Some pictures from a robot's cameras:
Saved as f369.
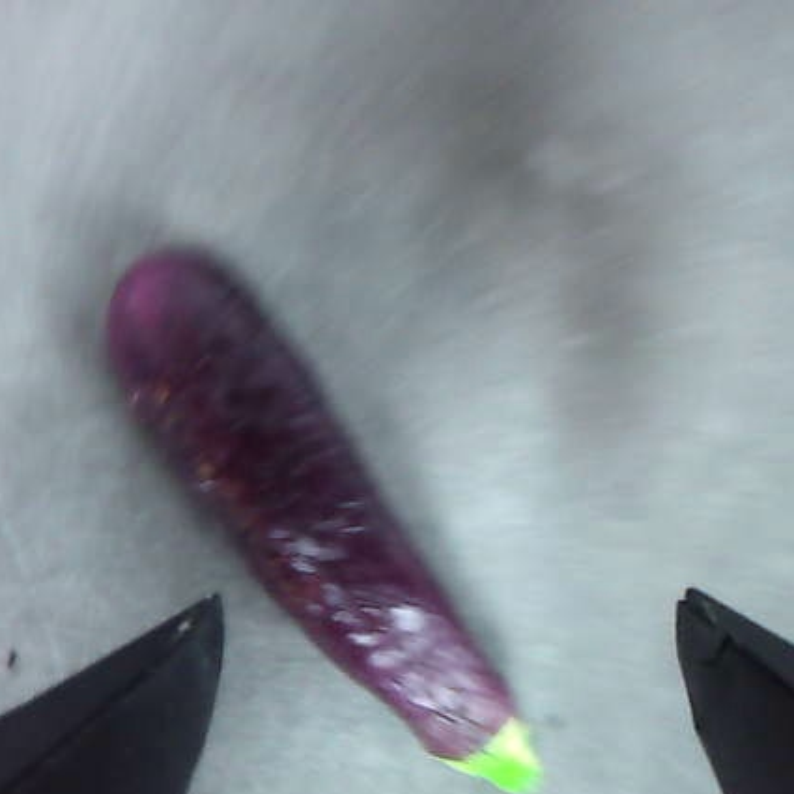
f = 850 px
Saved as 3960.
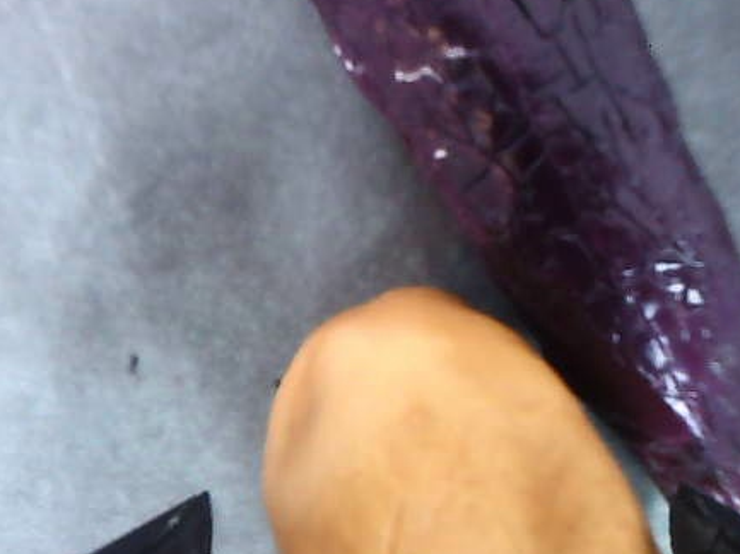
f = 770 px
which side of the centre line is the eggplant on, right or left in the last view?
Right
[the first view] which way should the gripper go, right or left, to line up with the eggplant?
Left
